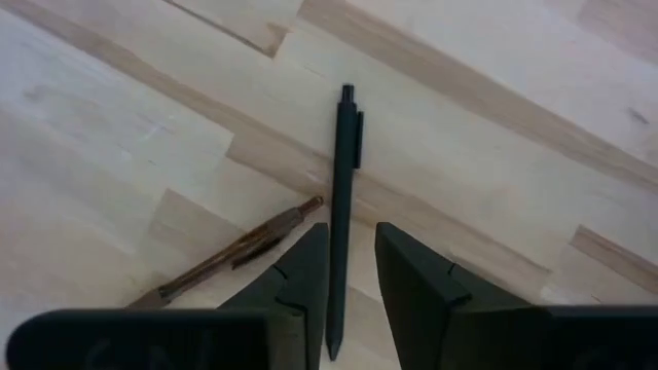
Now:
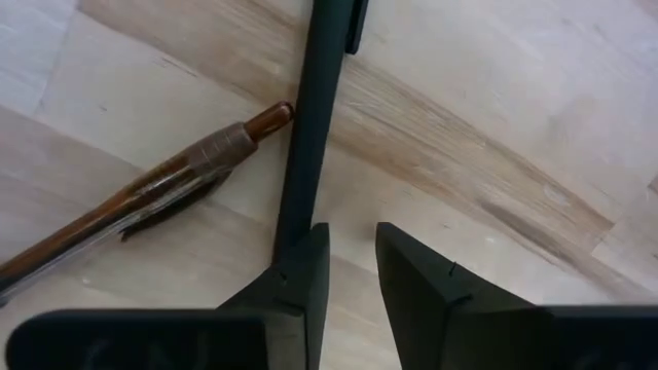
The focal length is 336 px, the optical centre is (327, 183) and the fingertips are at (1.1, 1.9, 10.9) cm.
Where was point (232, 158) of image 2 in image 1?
[291, 225]
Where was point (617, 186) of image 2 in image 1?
[543, 243]
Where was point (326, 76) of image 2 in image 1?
[344, 182]
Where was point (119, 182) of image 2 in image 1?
[233, 237]
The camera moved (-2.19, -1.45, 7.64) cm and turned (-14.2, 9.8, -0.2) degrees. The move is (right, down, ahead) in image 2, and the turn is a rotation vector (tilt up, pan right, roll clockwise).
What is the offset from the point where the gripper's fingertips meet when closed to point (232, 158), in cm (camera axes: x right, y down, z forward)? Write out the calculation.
Match in image 1: (291, 225)
Lens distortion: small
Corrected for the turn = (291, 225) rotated by (14.2, -9.8, 0.2) degrees = (231, 141)
Parallax in y = 141 - 158 = -17 px
Pixels from centre = 141 - 183 = -42 px
Depth = (focal length · move down - pixels from centre · move ahead) / parallax = (336 · (-1.45) - (-42) · 7.64) / (-17) = (-487.2 - (-320.88)) / (-17) = -166.32 / (-17) = 9.8 cm
Right of the camera = (x - centre x) · depth / focal length = (232 - 327) · 9.8 / 336 = -2.8 cm
Down from the camera = (y - centre y) · depth / focal length = (158 - 183) · 9.8 / 336 = -0.7 cm
From the fingertips = (right, down, depth) - fingertips = (-2.8, -0.7, 9.8) - (1.1, 1.9, 10.9) = (-3.9, -2.6, -1.1) cm
Is that point where the fingertips would close? no
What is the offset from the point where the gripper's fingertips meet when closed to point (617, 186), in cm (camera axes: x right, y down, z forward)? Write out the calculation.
Match in image 1: (543, 243)
Lens distortion: small
Corrected for the turn = (543, 243) rotated by (14.2, -9.8, 0.2) degrees = (467, 158)
Parallax in x = 467 - 617 = -150 px
Pixels from centre = 467 - 327 = 140 px
Depth = (focal length · move right - pixels from centre · move ahead) / parallax = (336 · (-2.19) - 140 · 7.64) / (-150) = (-735.84 - 1069.6) / (-150) = -1805.44 / (-150) = 12.0 cm
Right of the camera ≈ 10.5 cm
Down from the camera ≈ 0.1 cm
From the fingertips = (right, down, depth) - fingertips = (10.5, 0.1, 12.0) - (1.1, 1.9, 10.9) = (9.4, -1.8, 1.1) cm
Is that point where the fingertips would close? no
